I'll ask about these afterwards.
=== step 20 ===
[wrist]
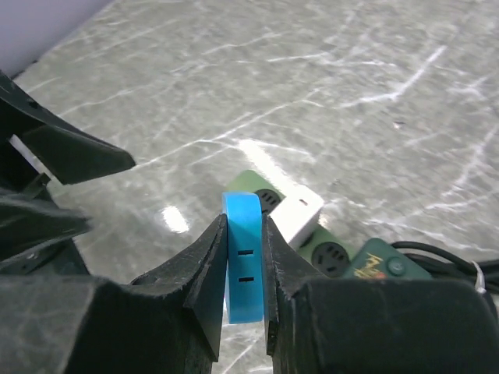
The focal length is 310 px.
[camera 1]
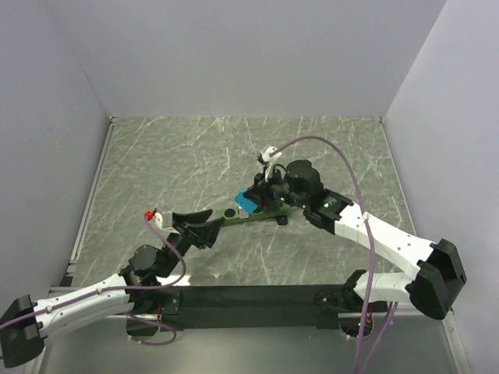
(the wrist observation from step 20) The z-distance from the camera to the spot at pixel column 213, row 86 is forty-four centimetres.
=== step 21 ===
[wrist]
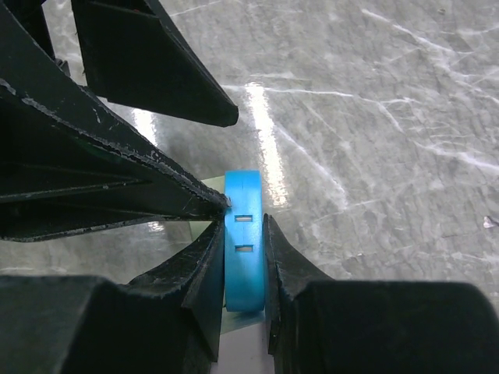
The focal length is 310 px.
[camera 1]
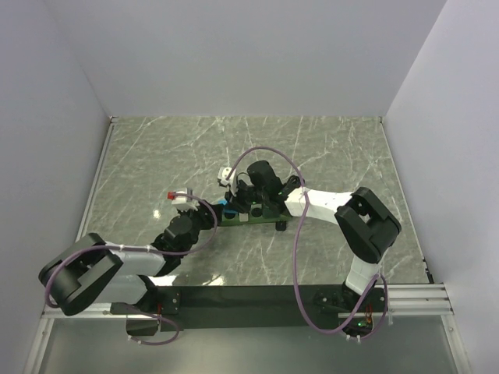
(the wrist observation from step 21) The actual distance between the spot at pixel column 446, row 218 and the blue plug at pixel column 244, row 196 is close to eighteen centimetres.
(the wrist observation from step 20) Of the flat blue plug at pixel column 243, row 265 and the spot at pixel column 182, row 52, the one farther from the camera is the spot at pixel column 182, row 52.
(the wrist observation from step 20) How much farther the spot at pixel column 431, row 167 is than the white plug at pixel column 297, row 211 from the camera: eight centimetres.
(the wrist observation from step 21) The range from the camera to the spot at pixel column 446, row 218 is twenty-three centimetres.
